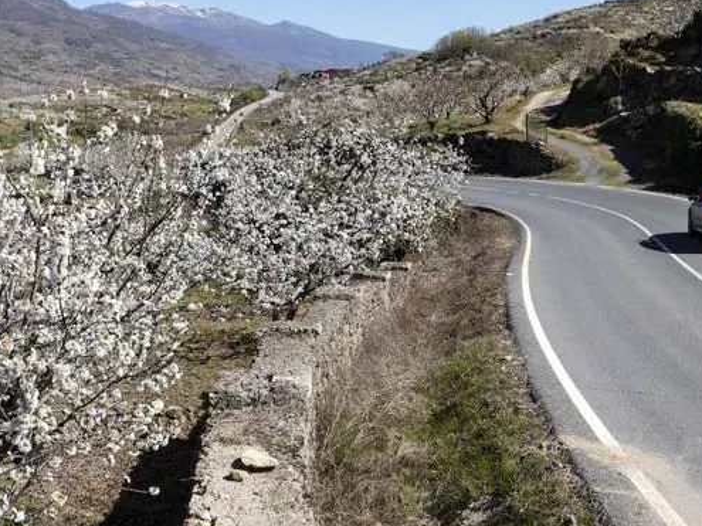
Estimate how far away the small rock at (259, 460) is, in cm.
663.1
